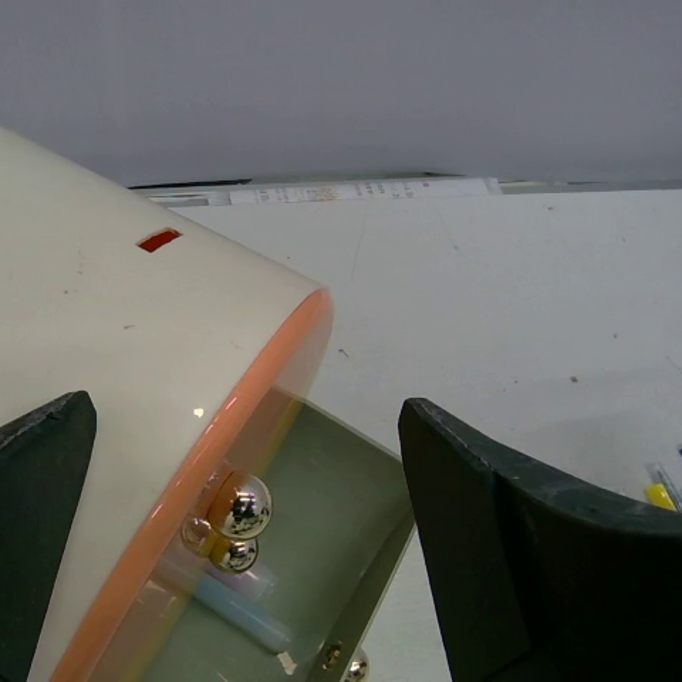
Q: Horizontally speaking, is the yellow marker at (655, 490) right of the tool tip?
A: yep
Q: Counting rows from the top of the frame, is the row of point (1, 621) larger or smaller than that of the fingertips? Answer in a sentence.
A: The row number is larger for point (1, 621).
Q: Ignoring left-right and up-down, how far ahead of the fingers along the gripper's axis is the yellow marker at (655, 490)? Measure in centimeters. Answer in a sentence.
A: Along the tool axis, the yellow marker at (655, 490) sits beyond the tool tip by 10.8 centimeters.
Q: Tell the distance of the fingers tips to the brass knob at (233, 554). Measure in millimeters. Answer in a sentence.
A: The gap between the jaw tips and the brass knob at (233, 554) is about 120 millimeters.
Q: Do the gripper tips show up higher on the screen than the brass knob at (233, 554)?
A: Yep.
